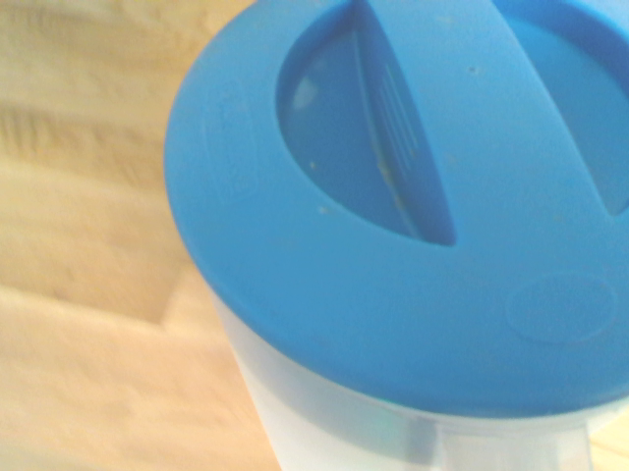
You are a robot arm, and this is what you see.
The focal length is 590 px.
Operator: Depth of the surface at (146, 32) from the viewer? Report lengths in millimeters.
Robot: 472
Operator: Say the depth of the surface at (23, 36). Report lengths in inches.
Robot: 18.6
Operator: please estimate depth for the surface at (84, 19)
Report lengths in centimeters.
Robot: 47.4
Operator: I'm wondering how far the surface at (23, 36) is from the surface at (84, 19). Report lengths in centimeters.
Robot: 4.9
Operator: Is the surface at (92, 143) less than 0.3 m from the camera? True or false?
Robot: false
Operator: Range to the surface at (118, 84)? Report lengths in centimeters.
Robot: 45.9
